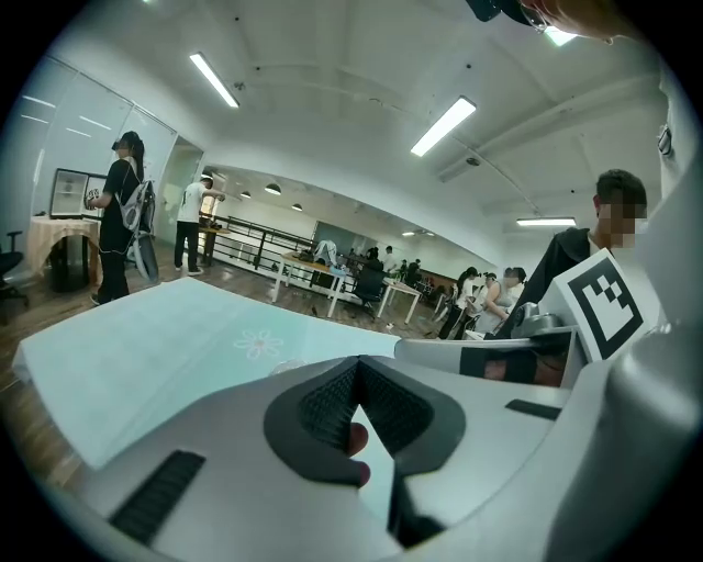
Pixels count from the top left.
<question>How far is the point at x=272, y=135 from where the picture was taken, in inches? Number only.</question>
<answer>101.0</answer>
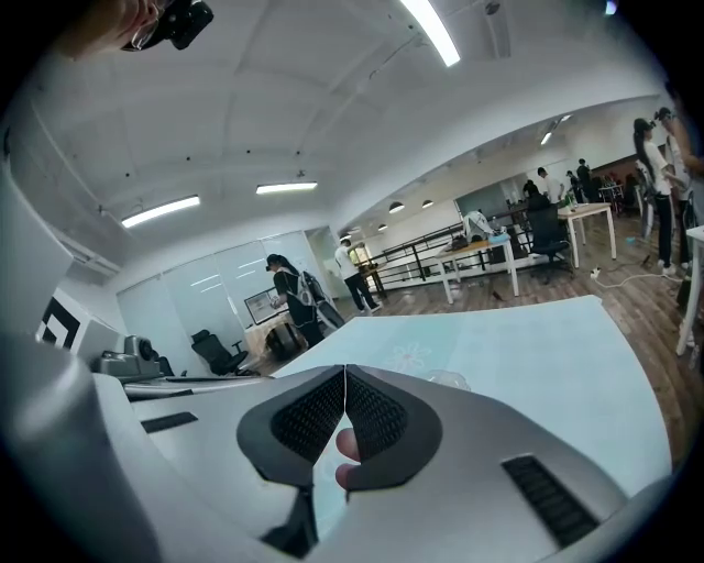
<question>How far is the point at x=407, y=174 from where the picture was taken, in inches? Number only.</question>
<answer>107.4</answer>
